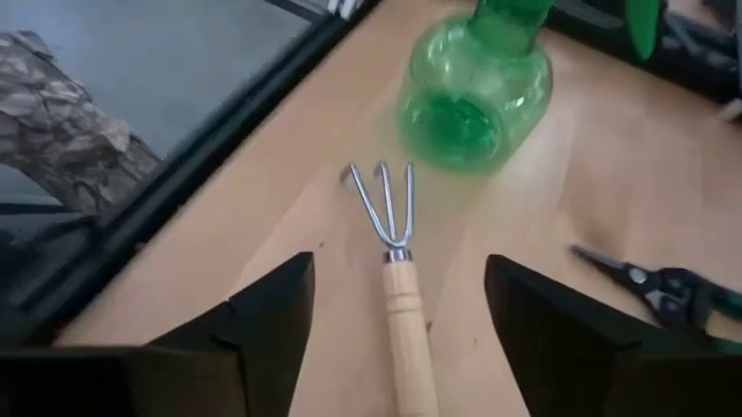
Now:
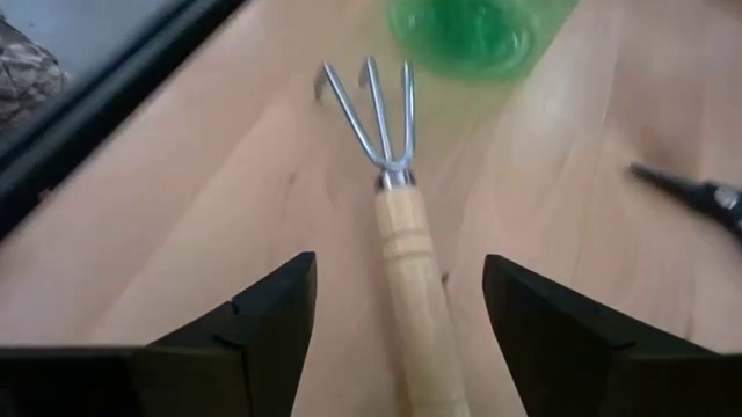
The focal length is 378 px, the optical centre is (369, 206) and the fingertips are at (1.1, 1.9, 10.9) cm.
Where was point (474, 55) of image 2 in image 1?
[460, 154]
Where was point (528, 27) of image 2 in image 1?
[503, 136]
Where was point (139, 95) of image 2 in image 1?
[210, 169]
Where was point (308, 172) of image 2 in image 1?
[333, 240]
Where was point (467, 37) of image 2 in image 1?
[455, 140]
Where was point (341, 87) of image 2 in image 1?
[360, 179]
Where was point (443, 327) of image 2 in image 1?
[426, 360]
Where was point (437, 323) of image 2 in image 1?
[421, 358]
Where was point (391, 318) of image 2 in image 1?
[388, 354]
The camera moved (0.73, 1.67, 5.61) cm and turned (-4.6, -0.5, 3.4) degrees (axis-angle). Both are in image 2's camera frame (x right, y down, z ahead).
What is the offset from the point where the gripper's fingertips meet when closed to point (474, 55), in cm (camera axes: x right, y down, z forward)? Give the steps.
Same point in image 1: (460, 154)
Lens distortion: small
Without the rotation = (460, 154) rotated by (4.6, 0.5, -3.4) degrees = (461, 117)
Parallax in y = 117 − 55 = 62 px
Pixels from centre = 117 − 206 = -89 px
Depth = (focal length × move down − pixels from centre × move ahead) ÷ parallax = (378 × 1.67 − (-89) × 5.61) ÷ 62 = (631.26 − (-499.29)) ÷ 62 = 1130.55 ÷ 62 = 18.2 cm
Right of the camera = (x − centre x) × depth ÷ focal length = (474 − 369) × 18.2 ÷ 378 = 5.1 cm
Down from the camera = (y − centre y) × depth ÷ focal length = (55 − 206) × 18.2 ÷ 378 = -7.3 cm
From the fingertips = (right, down, depth) − fingertips = (5.1, -7.3, 18.2) − (1.1, 1.9, 10.9) = (4.0, -9.2, 7.3) cm
If I closed now, would that point be between the fingertips? no
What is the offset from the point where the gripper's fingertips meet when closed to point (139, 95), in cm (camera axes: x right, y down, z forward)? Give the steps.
Same point in image 1: (210, 169)
Lens distortion: small
Without the rotation = (210, 169) rotated by (4.6, 0.5, -3.4) degrees = (209, 148)
Parallax in x = 209 − 139 = 70 px
Pixels from centre = 209 − 369 = -160 px
Depth = (focal length × move right − pixels from centre × move ahead) ÷ parallax = (378 × 0.73 − (-160) × 5.61) ÷ 70 = (275.94 − (-897.6)) ÷ 70 = 1173.54 ÷ 70 = 16.8 cm
Right of the camera = (x − centre x) × depth ÷ focal length = (139 − 369) × 16.8 ÷ 378 = -10.2 cm
Down from the camera = (y − centre y) × depth ÷ focal length = (95 − 206) × 16.8 ÷ 378 = -4.9 cm
From the fingertips = (right, down, depth) − fingertips = (-10.2, -4.9, 16.8) − (1.1, 1.9, 10.9) = (-11.3, -6.8, 5.9) cm
If I closed now, would that point be between the fingertips? no
